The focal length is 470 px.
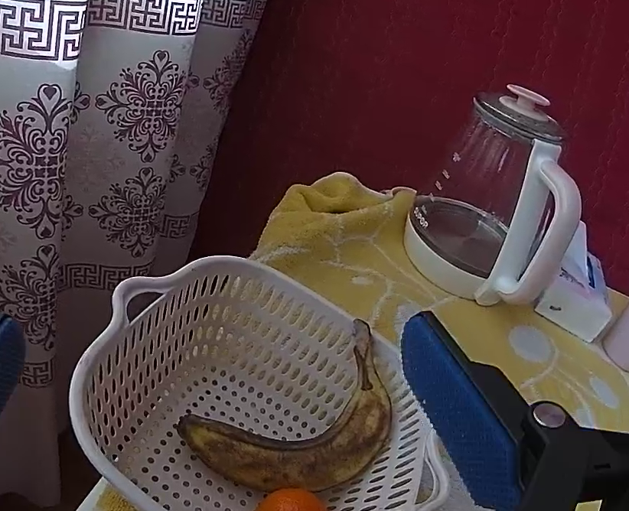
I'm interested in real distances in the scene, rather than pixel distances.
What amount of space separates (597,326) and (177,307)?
46.4 cm

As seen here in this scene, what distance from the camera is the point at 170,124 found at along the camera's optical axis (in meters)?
0.576

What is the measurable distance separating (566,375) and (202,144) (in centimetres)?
65.8

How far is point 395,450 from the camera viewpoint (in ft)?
0.813

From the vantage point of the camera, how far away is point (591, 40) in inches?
30.28

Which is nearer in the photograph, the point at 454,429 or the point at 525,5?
the point at 454,429

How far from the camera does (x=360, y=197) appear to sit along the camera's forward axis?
507 millimetres

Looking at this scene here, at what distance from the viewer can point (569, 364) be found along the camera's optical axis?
16.90 inches

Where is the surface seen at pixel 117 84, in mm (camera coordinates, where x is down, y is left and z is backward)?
(-205, 234, -504)

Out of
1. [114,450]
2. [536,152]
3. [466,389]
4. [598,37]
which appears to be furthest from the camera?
[598,37]

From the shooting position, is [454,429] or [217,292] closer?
[454,429]

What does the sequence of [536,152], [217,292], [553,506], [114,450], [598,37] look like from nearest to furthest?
[553,506], [114,450], [217,292], [536,152], [598,37]

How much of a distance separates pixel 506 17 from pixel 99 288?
88.7 centimetres

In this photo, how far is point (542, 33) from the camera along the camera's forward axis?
78.5 centimetres

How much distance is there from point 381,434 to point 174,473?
0.371ft

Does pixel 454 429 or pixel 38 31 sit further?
pixel 38 31

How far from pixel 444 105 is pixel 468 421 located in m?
0.870

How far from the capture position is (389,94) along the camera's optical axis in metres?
0.882

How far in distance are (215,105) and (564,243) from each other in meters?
0.593

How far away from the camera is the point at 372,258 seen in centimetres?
47.9

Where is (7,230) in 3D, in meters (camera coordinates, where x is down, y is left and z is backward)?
(-0.016, 0.279, -0.367)

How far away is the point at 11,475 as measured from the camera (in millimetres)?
621

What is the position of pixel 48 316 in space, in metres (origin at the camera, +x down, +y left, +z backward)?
(0.073, 0.277, -0.443)
